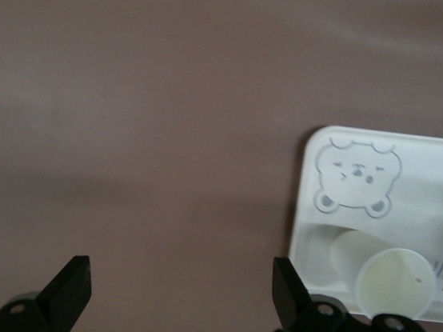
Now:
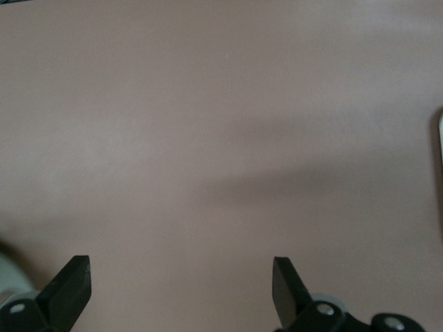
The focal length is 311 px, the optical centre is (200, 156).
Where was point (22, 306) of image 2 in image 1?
on the gripper
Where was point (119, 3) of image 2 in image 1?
out of view
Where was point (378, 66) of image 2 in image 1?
[253, 58]
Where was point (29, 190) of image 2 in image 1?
out of view
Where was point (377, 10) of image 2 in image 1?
out of view
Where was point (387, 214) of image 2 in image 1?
[221, 238]
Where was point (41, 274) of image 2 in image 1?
out of view
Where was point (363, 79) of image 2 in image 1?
[231, 70]
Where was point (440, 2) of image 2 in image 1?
[344, 0]
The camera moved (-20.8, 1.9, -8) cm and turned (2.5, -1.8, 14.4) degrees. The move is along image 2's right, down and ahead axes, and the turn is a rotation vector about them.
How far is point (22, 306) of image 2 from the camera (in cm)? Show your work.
Same point in image 1: it moves with the camera, so can't triangulate
Depth by eye ≈ 10.8 cm
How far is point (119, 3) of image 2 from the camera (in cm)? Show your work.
Same point in image 1: out of view, so can't triangulate
Depth by eye ≈ 43.2 cm
